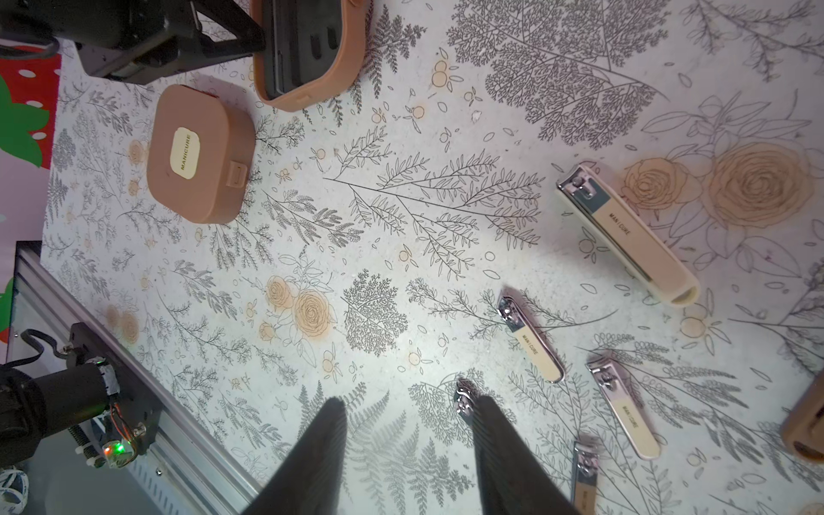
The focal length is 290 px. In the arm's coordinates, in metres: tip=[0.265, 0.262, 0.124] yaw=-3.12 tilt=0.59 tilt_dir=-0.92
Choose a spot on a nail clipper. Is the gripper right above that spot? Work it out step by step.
Nail clipper: at (464, 401)
Going straight down, the gripper lands at: (470, 333)
Offset right in the picture ≈ -0.002 m
Offset up in the picture ≈ -0.041 m
Picture right, in the arm's axes = (cos(yaw), sin(yaw)) = (cos(-3.12), sin(-3.12)) = (-1.000, -0.022)
Picture up, in the arm's axes = (-sin(yaw), cos(yaw)) = (0.022, -1.000)
Move = offset right × picture right + offset up × picture up = -0.002 × (-1.000, -0.022) + (-0.041) × (0.022, -1.000) = (0.001, 0.041) m
Target = tip + move = (0.265, 0.262) + (0.001, 0.041) = (0.266, 0.303) m
Length of the move = √(0.001² + 0.041²) = 0.041 m
Lined up (within 0.02 m)? 0.041 ≥ 0.02, so no
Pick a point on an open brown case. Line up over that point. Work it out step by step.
Open brown case: at (344, 58)
Going straight down, the gripper lands at: (470, 333)
Offset right in the picture ≈ -0.078 m
Offset up in the picture ≈ 0.175 m
Picture right, in the arm's axes = (cos(yaw), sin(yaw)) = (cos(-3.12), sin(-3.12)) = (-1.000, -0.022)
Picture up, in the arm's axes = (-sin(yaw), cos(yaw)) = (0.022, -1.000)
Move = offset right × picture right + offset up × picture up = -0.078 × (-1.000, -0.022) + 0.175 × (0.022, -1.000) = (0.082, -0.173) m
Target = tip + move = (0.265, 0.262) + (0.082, -0.173) = (0.347, 0.089) m
Length of the move = √(0.082² + (-0.173)²) = 0.191 m
Already lined up (within 0.02 m)? 0.191 ≥ 0.02, so no
